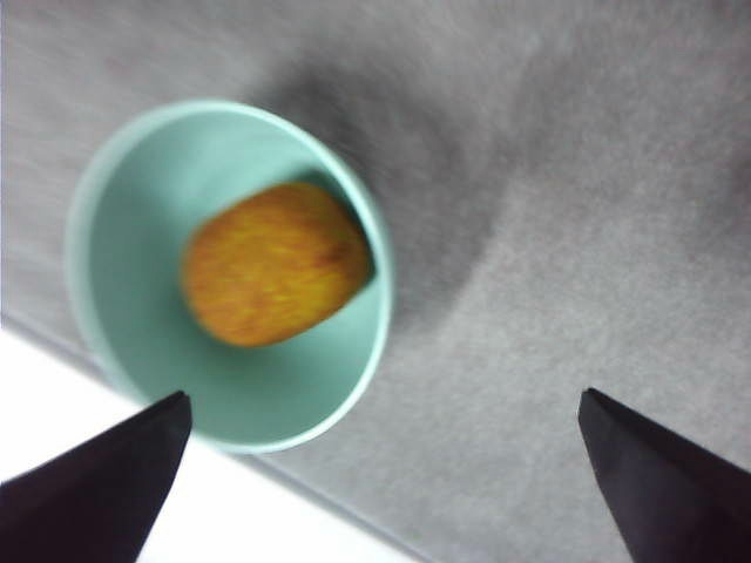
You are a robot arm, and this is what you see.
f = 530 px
Per the end effector's camera, does it need to go up or down to point at the orange-brown fruit?
Answer:
It has to go up to point at the orange-brown fruit.
Measure how far the mint-green bowl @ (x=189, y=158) is from the gripper's fingertips.
Answer:
13 cm away.
To center the gripper on the orange-brown fruit, go left or right?
Answer:
The orange-brown fruit? left.
Distance the end effector must still advance to draw even with the orange-brown fruit?
Answer:
Around 7 cm forward.
